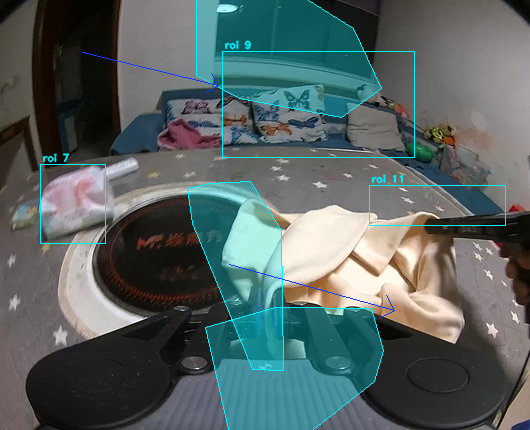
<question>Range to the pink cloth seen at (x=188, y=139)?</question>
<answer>1.314 m or so.</answer>
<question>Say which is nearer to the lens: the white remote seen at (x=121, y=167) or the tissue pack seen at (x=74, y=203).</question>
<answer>The tissue pack is nearer.</answer>
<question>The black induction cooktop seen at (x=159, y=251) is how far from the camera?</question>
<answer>It's 0.276 m away.</answer>
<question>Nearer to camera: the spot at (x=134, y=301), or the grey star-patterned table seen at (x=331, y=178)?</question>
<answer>The spot at (x=134, y=301) is the nearer one.</answer>
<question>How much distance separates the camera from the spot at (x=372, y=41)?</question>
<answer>2.157 m.</answer>
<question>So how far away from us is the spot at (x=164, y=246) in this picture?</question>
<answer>The depth is 0.284 m.</answer>
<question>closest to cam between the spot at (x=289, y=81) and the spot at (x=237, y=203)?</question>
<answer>The spot at (x=237, y=203), I think.</answer>
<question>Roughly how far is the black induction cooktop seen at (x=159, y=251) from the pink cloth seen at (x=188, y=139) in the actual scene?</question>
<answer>Roughly 1.226 m.</answer>
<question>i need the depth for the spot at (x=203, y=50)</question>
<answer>Somewhere near 1.460 m.</answer>
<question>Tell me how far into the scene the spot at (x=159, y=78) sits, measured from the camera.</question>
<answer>About 1.474 m from the camera.</answer>
